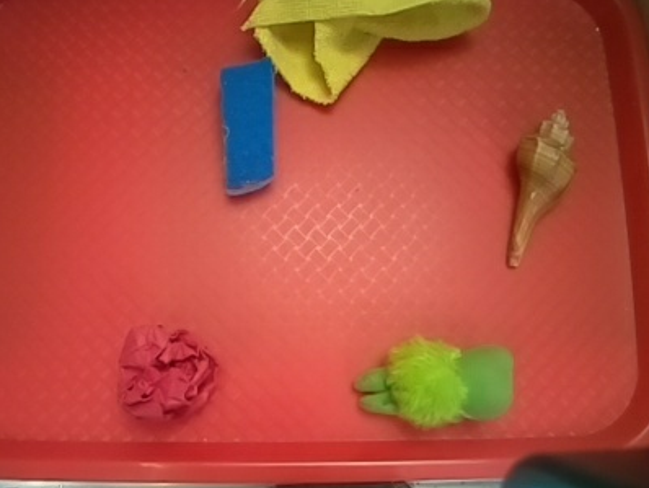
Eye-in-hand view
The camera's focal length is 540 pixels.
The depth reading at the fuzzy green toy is 0.252 metres.
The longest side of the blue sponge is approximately 0.071 metres.
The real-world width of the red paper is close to 0.046 metres.
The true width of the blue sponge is 0.026 metres.
